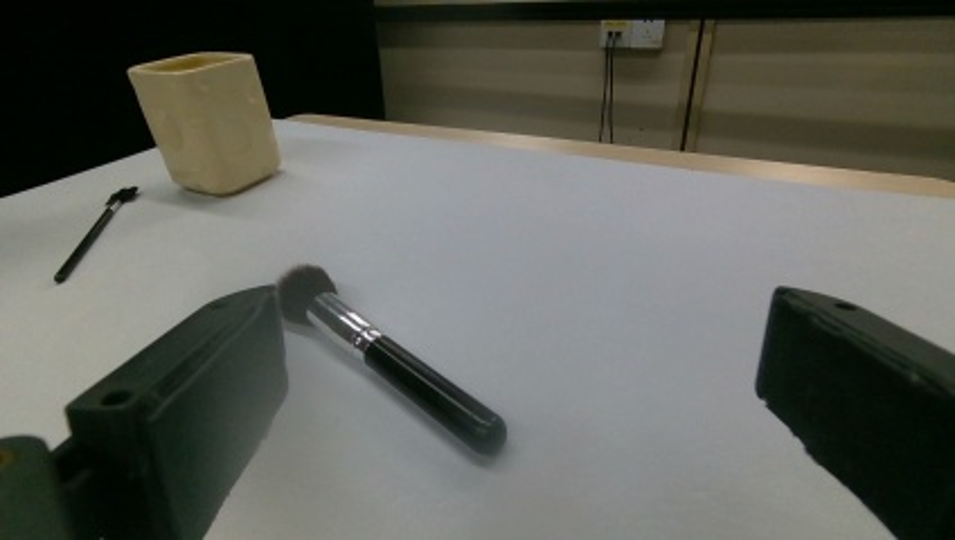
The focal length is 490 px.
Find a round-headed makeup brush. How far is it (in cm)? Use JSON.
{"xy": [314, 307], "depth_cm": 25.9}
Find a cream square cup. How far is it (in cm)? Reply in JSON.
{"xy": [201, 95], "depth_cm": 39.3}
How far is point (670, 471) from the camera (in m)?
0.18
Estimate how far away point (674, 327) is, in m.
0.25
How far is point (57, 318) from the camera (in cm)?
29.5
